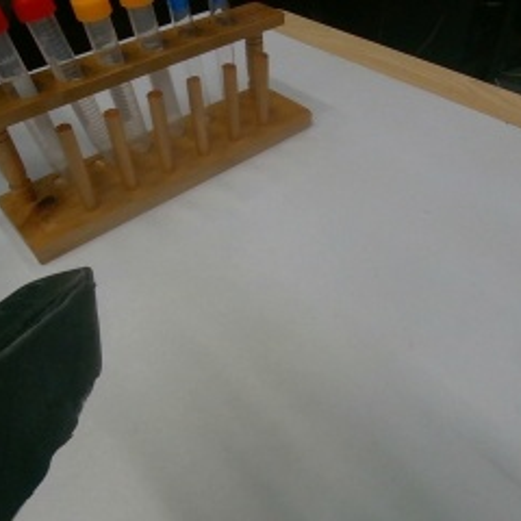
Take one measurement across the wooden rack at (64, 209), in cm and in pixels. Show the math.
Actual span ~ 20.9 cm
Opposite edges: (6, 177), (261, 50)
Span in the image = sqrt((261 - 6)**2 + (177 - 50)**2) = 285 px
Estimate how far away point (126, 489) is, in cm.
20.3
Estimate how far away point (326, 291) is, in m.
0.278
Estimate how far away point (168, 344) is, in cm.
25.4
